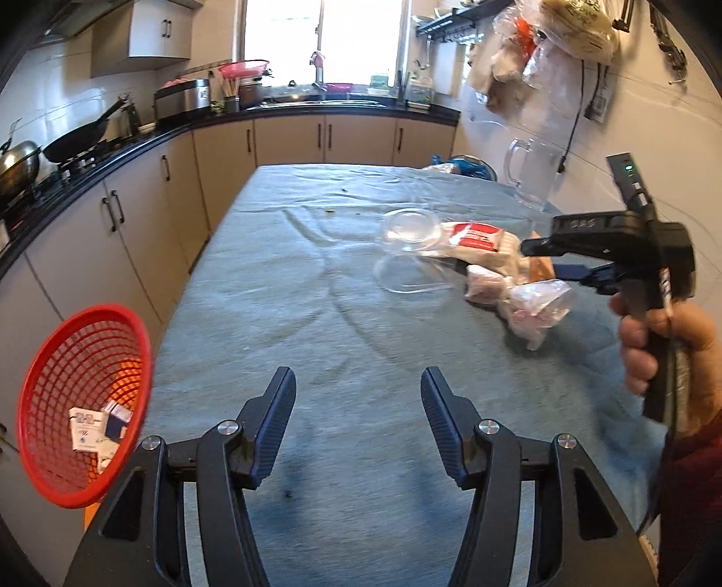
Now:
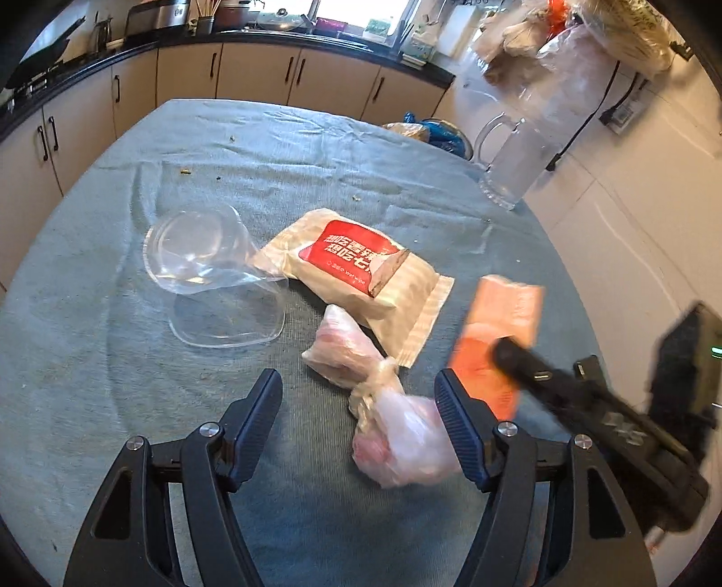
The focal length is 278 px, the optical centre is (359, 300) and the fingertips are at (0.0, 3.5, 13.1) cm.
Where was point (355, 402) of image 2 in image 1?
[501, 306]
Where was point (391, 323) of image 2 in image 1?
[510, 264]
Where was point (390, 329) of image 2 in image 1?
[510, 268]
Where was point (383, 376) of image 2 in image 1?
[509, 284]
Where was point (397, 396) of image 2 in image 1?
[521, 286]
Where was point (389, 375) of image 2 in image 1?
[512, 284]
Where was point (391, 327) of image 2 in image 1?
[511, 267]
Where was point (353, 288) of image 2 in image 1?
[485, 250]
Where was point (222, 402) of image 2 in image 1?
[439, 321]
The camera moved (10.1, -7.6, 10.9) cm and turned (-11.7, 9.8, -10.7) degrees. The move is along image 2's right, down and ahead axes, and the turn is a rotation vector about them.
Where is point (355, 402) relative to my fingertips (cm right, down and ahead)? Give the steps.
Match in image 1: (501, 306)
Lens distortion: small
Corrected for the turn = (501, 306) rotated by (11.7, -9.8, 10.7) degrees = (448, 271)
Parallax in y = 271 - 402 = -131 px
Pixels from centre = 271 - 300 = -29 px
Depth = (focal length * move down - pixels from centre * move ahead) / parallax = (278 * (-7.6) - (-29) * 10.9) / (-131) = (-2112.8 - (-316.1)) / (-131) = -1796.7 / (-131) = 13.7 cm
Right of the camera ~ -0.2 cm
Down from the camera ~ 5.2 cm
Offset = (right, down, depth) - fingertips = (-0.2, 5.2, 13.7) - (0.0, 3.5, 13.1) = (-0.2, 1.7, 0.6) cm
Between the fingers? no
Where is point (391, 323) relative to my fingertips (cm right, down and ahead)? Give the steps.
Match in image 1: (510, 264)
Lens distortion: noticeable, but triangulation still works here
Corrected for the turn = (510, 264) rotated by (11.7, -9.8, 10.7) degrees = (466, 233)
Parallax in y = 233 - 323 = -90 px
Pixels from centre = 233 - 300 = -67 px
Depth = (focal length * move down - pixels from centre * move ahead) / parallax = (278 * (-7.6) - (-67) * 10.9) / (-90) = (-2112.8 - (-730.3)) / (-90) = -1382.5 / (-90) = 15.4 cm
Right of the camera = (x - centre x) * depth / focal length = (391 - 359) * 15.4 / 278 = 1.8 cm
Down from the camera = (y - centre y) * depth / focal length = (323 - 300) * 15.4 / 278 = 1.3 cm
Offset = (right, down, depth) - fingertips = (1.8, 1.3, 15.4) - (0.0, 3.5, 13.1) = (1.8, -2.2, 2.3) cm
Between the fingers? no
